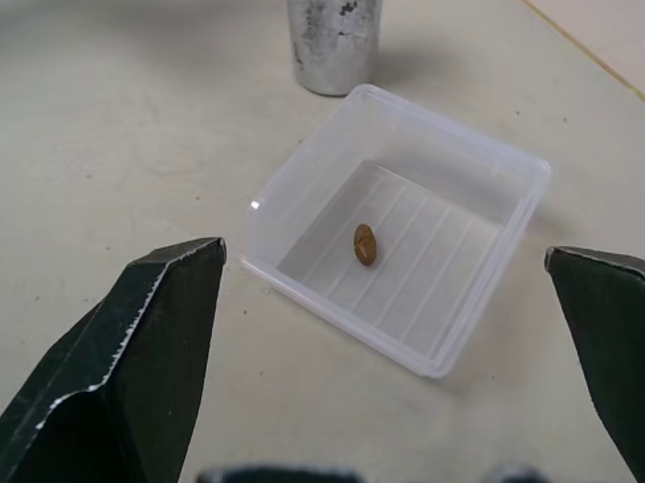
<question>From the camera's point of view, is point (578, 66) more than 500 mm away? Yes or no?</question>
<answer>no</answer>
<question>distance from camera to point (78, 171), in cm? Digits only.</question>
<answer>28.9</answer>
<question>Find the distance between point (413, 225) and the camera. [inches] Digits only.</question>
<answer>10.7</answer>
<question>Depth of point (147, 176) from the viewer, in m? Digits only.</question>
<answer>0.287</answer>
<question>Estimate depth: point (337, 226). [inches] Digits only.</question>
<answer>10.8</answer>
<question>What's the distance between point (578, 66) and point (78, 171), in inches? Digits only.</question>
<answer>12.4</answer>
